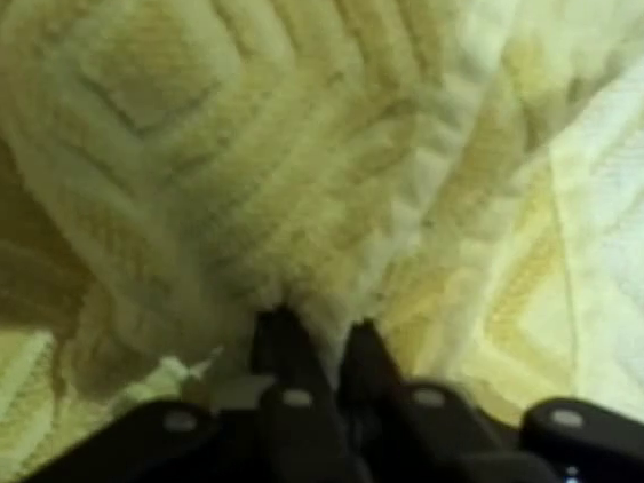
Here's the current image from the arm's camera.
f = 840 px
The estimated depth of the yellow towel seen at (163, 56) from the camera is 0.148 m.
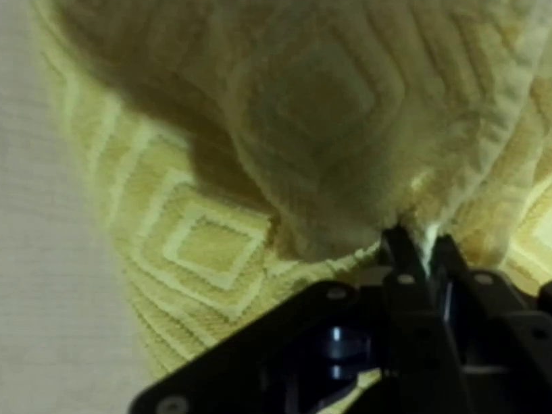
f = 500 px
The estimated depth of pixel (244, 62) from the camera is 0.159 m.
